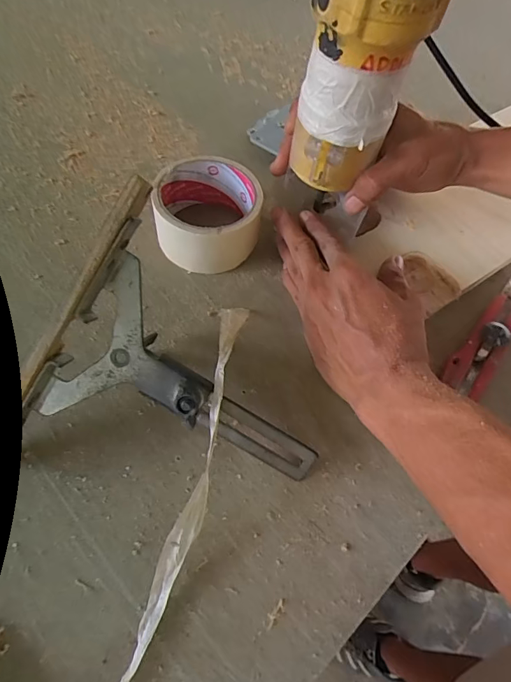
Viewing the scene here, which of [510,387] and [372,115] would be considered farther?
[510,387]

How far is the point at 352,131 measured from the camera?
29.5 cm

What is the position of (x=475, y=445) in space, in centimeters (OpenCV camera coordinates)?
(10.4, 5.0, 20.1)

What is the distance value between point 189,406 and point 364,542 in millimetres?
144

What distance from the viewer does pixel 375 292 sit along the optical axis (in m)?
0.290

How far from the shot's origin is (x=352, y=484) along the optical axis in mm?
291

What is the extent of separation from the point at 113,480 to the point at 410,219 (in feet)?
1.094

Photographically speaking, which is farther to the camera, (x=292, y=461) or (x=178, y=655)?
(x=292, y=461)

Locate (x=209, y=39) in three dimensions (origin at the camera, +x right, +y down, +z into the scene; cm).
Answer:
(-5.8, -38.1, 53.5)

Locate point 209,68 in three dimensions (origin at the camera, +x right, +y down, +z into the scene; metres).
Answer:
(-0.056, -0.329, 0.510)

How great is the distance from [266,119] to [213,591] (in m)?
0.436

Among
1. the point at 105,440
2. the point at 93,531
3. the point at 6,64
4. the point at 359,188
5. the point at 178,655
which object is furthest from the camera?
the point at 6,64

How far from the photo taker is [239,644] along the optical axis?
9.50 inches

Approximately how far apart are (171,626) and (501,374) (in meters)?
0.300

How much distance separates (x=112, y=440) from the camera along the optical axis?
0.291 m

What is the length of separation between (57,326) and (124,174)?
0.238 metres

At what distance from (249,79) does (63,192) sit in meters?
0.269

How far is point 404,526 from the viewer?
0.923ft

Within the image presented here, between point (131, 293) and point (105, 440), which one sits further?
point (105, 440)

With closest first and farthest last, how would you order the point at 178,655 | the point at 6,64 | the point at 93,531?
the point at 178,655, the point at 93,531, the point at 6,64

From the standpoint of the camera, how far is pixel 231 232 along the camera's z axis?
1.086ft

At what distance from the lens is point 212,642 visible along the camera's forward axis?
24.0cm

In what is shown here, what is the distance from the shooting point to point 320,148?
1.022ft
